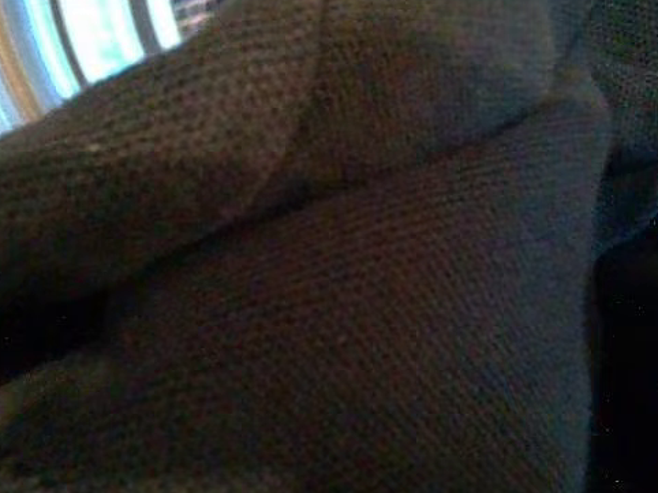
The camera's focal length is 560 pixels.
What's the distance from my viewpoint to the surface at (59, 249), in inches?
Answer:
2.1 in
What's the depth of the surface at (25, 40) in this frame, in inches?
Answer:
16.1 in
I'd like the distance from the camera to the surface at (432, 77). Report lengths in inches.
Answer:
2.0 in
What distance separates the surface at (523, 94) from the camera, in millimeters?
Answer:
53 mm
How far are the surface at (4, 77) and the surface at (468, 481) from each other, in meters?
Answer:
0.461 m
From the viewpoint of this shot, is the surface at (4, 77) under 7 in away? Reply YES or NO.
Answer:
NO
